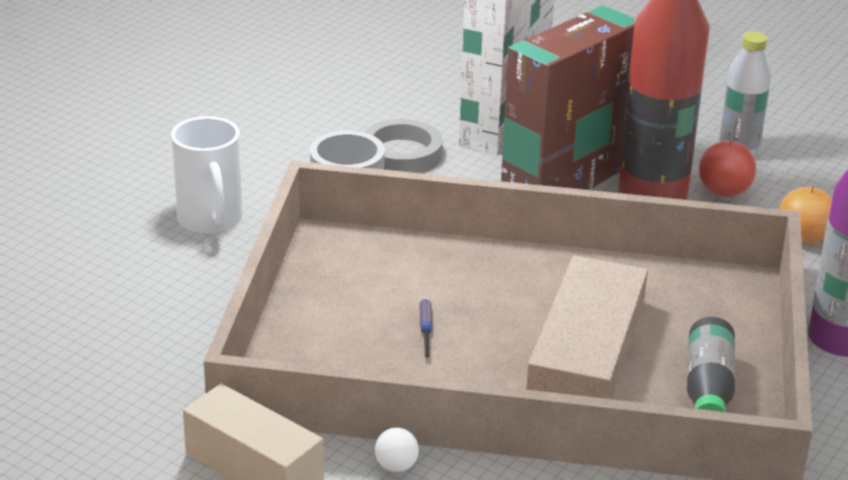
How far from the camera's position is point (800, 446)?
1.648m

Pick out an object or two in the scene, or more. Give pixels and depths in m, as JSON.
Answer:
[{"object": "box", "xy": [568, 102], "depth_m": 2.027}]

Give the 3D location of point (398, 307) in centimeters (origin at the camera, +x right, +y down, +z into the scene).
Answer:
(-2.9, 7.6, 191.3)

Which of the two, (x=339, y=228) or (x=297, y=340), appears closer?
(x=297, y=340)

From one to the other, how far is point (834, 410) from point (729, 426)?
0.190m

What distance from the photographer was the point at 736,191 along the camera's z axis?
2.107 metres

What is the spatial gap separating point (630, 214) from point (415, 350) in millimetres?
324

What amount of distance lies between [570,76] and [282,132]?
16.97 inches

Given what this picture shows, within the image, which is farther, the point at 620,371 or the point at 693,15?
the point at 693,15

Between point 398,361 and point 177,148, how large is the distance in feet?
1.264

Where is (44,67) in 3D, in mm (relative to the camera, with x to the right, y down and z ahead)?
(-529, -240, 2377)

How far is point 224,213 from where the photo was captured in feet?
6.655

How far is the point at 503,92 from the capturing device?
2.167 m

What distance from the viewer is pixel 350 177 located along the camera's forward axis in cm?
202.0

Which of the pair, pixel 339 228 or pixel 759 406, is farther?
pixel 339 228

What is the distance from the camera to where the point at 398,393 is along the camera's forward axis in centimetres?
168.9

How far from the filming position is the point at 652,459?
1.685 m

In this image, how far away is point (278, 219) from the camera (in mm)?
1935
